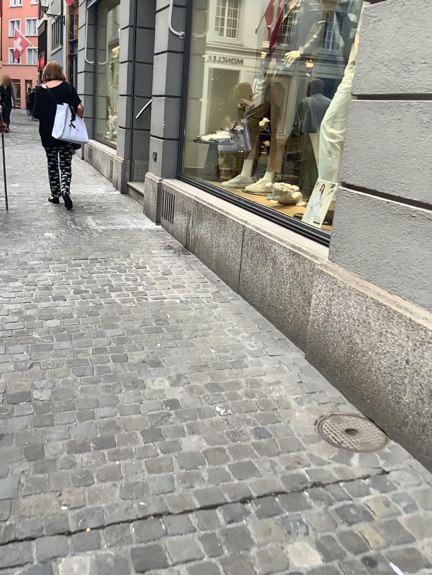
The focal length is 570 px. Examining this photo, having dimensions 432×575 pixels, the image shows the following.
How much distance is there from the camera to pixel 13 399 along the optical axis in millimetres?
2466

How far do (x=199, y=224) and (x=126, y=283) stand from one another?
90 cm

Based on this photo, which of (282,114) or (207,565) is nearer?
(207,565)

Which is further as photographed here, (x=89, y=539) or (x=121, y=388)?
(x=121, y=388)

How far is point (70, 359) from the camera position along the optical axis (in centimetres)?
287

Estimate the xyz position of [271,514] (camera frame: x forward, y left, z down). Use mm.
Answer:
(1906, -183, 743)

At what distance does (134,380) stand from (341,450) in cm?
99

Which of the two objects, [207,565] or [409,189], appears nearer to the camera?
[207,565]

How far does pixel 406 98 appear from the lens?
225 centimetres

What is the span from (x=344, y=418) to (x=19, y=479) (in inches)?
52.4

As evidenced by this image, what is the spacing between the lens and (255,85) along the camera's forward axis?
15.9 ft

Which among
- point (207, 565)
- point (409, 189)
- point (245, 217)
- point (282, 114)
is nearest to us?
point (207, 565)

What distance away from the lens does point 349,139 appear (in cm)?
265

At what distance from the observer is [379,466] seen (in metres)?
2.19

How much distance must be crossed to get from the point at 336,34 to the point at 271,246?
1661 mm

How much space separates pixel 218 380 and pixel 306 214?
1398 mm

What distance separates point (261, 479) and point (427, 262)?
3.37 ft

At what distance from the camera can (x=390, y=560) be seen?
5.72 ft

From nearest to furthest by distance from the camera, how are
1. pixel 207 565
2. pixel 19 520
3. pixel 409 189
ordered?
pixel 207 565, pixel 19 520, pixel 409 189

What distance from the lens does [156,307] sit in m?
3.59

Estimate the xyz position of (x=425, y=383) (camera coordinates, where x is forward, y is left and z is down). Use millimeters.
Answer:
(2161, -782, 358)

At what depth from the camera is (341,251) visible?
2.77 meters

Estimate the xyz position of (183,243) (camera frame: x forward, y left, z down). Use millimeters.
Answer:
(4934, 285, -382)
